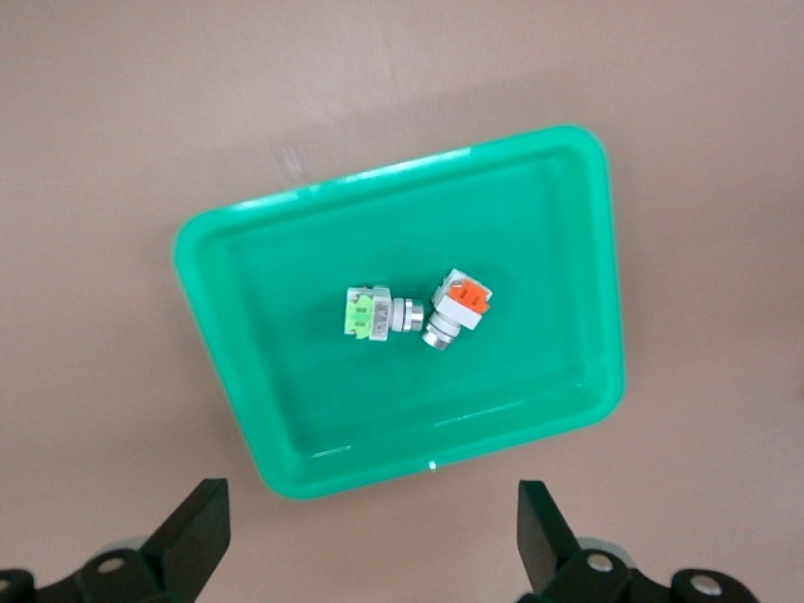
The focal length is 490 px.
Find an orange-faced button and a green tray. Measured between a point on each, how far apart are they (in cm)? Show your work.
Orange-faced button: pixel (462, 305), depth ≈ 40.0 cm
Green tray: pixel (225, 275), depth ≈ 39.1 cm
Difference in the image plane ≈ 19.3 cm
Depth difference = 40.0 − 39.1 = 0.9 cm
Straight-line distance = √(difference in the image plane² + depth difference²) = √(19.3² + 0.9²) = 19.3 cm
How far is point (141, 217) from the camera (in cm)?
37.6
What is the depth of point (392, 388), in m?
0.450
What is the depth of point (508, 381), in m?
0.461
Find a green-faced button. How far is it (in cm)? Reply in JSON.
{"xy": [366, 315], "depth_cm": 38.5}
